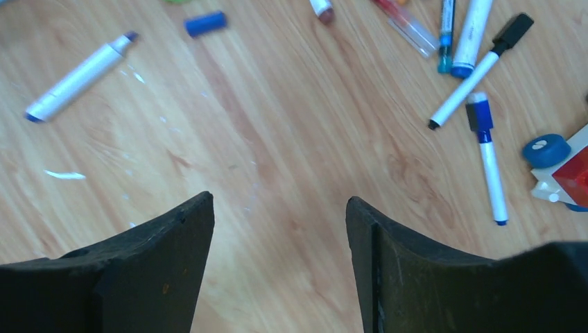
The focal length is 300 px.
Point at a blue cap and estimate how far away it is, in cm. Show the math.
Position in the image: (201, 24)
Opposite edges: (186, 29), (225, 17)
Span in the image = sqrt((225 - 186)^2 + (29 - 17)^2) = 41 px
True span ≈ 3.1 cm
Distance = focal length * true span / span in the image = 300 * 3.1 / 41 = 22.7 cm
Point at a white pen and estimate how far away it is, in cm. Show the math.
Position in the image: (107, 57)
Opposite edges: (30, 120), (136, 33)
Span in the image = sqrt((136 - 30)^2 + (120 - 33)^2) = 137 px
True span ≈ 11.2 cm
Distance = focal length * true span / span in the image = 300 * 11.2 / 137 = 24.5 cm
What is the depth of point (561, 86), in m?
0.23
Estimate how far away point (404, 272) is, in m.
0.07
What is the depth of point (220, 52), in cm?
23.8
